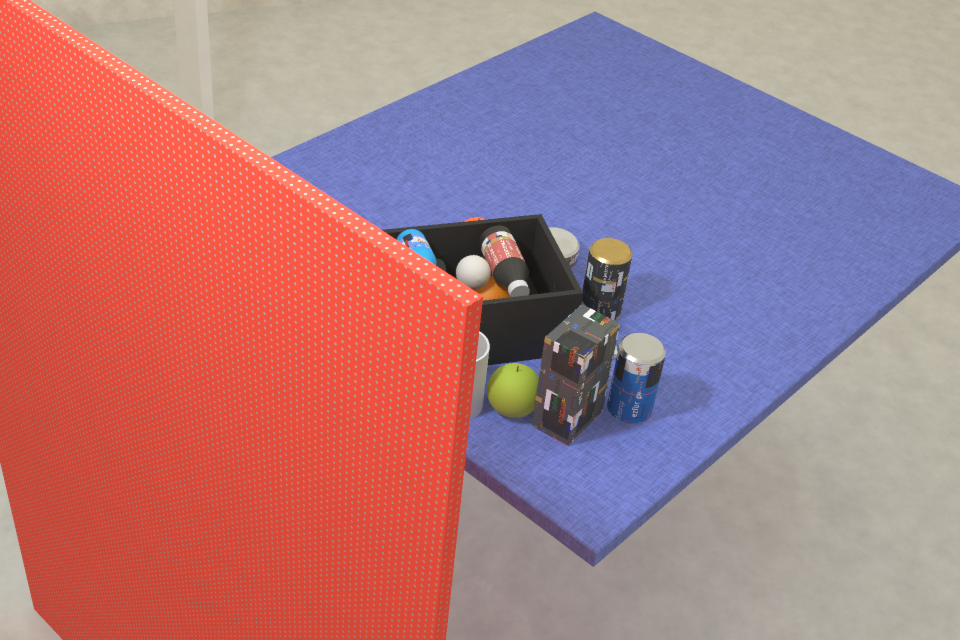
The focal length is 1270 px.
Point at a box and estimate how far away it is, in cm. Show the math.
Location: (574, 374)
Opposite edges: (560, 441), (587, 307)
Size in the image = √((587 − 560)² + (441 − 307)²) = 137 px
Actual size ≈ 19.2 cm
Depth = focal length × actual size / size in the image = 1270 × 19.2 / 137 = 178.0 cm
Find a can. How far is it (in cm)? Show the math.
Location: (607, 276)
Opposite edges: (585, 273), (626, 281)
Size in the image = √((626 − 585)² + (281 − 273)²) = 42 px
Actual size ≈ 6.4 cm
Depth = focal length × actual size / size in the image = 1270 × 6.4 / 42 = 193.5 cm
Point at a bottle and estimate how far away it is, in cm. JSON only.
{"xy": [505, 260], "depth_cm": 189.2}
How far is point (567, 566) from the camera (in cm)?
261.2
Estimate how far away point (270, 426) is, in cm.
140.7
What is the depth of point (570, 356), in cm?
168.6
